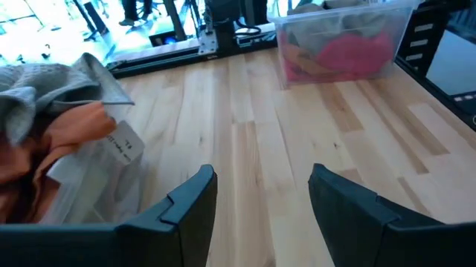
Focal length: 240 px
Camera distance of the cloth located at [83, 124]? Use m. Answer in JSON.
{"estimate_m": 0.232}
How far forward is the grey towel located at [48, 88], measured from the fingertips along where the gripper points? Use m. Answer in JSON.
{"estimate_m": 0.173}
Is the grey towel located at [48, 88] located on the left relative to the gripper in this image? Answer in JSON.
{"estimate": true}
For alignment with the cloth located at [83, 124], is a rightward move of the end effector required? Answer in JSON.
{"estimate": false}
